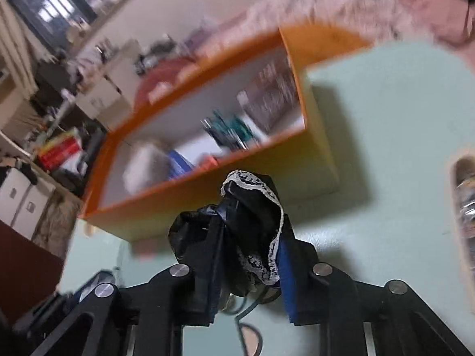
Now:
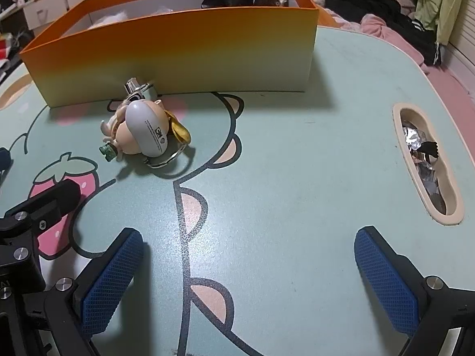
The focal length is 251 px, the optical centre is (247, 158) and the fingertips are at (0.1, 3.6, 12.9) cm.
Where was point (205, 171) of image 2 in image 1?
[258, 307]
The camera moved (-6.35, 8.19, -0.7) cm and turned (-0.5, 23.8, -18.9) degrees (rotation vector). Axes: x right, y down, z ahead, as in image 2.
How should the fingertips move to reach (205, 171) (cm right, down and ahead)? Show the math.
Same point in image 1: (258, 307)
Lens distortion: too large to triangulate
Depth by eye ≈ 14.4 cm
Right of the camera = (x - centre x) * depth / focal length = (205 - 247) * 14.4 / 251 = -2.4 cm
Down from the camera = (y - centre y) * depth / focal length = (171 - 158) * 14.4 / 251 = 0.7 cm
From the fingertips = (right, down, depth) - fingertips = (-2.4, 0.7, 14.4) - (0.1, 3.6, 12.9) = (-2.5, -2.9, 1.5) cm
Between the fingers? no
